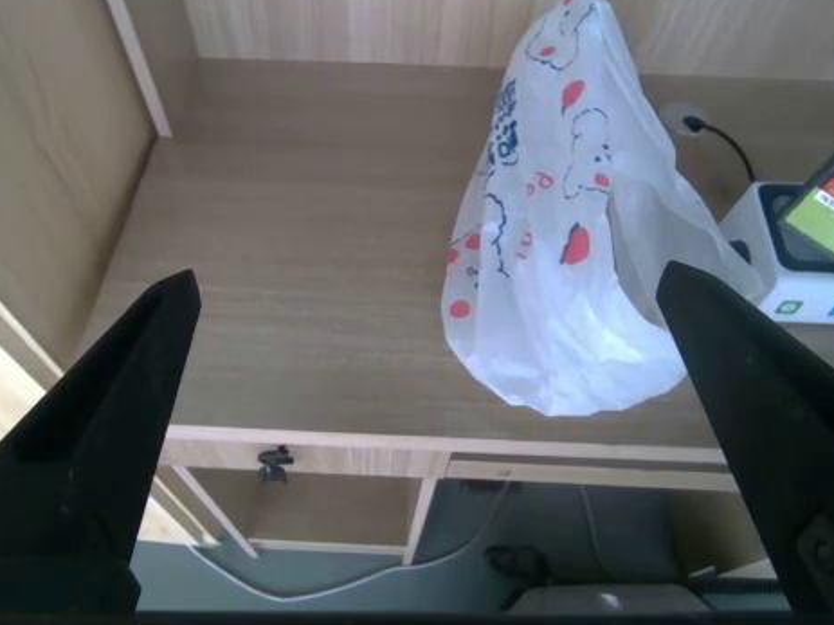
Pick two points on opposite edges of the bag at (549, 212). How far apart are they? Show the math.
Actual size: about 25.2 cm
Opposite edges: (495, 112), (650, 397)
Size in pixels = sqrt((650 - 495)^2 + (397 - 112)^2) = 324 px
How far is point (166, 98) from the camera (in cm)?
60.0
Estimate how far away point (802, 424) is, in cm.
8.7
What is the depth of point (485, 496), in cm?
108.9
